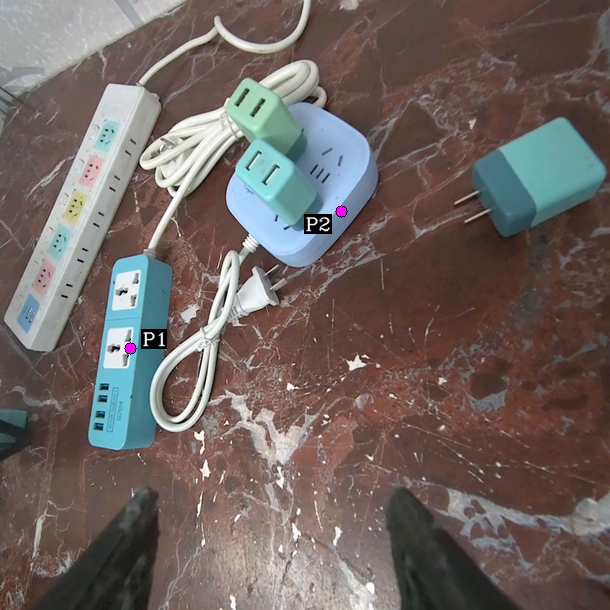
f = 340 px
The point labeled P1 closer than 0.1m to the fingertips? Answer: no
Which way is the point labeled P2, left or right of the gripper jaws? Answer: right
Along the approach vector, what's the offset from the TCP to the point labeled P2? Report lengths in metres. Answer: 0.176m
